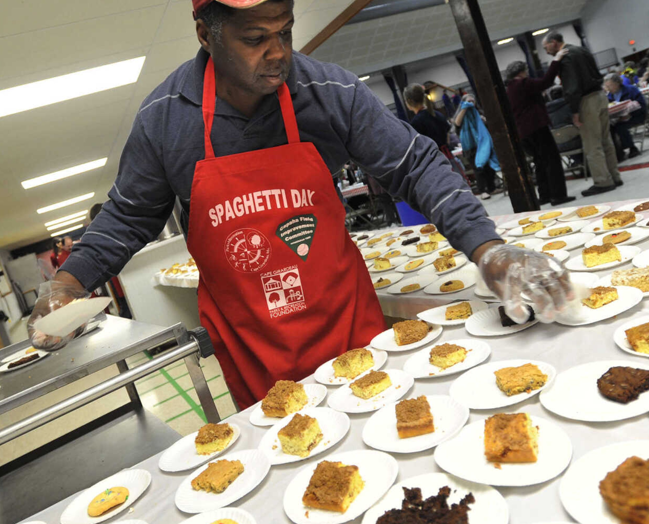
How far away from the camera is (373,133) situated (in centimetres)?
162

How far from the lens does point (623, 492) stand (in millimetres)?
676

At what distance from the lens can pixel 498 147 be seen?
4646mm

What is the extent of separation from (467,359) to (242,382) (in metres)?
0.85

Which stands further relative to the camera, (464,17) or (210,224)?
(464,17)

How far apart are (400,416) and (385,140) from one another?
0.89 meters

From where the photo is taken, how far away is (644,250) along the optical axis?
170 cm

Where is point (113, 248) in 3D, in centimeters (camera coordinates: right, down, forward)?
(-72, -5, 174)

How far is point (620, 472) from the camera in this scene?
2.34 feet

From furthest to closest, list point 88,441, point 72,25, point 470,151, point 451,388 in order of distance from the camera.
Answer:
point 470,151
point 72,25
point 88,441
point 451,388

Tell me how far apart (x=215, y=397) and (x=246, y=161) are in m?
3.15

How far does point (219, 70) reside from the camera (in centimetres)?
153

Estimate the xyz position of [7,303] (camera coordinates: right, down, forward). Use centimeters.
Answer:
(-1307, 170, 2123)

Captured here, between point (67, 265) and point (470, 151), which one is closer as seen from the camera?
point (67, 265)

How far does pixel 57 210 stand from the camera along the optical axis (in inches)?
575

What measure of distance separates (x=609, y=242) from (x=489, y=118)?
306 cm

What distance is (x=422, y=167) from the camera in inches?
61.9

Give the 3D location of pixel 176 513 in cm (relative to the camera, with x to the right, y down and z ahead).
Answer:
(-30, 50, 104)

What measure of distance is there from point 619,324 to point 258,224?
990 millimetres

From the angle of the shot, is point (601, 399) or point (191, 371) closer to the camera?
point (601, 399)

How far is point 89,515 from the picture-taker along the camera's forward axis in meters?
1.13

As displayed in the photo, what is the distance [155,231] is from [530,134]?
5.40 metres

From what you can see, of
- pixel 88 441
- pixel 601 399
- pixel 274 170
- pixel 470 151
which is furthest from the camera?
pixel 470 151
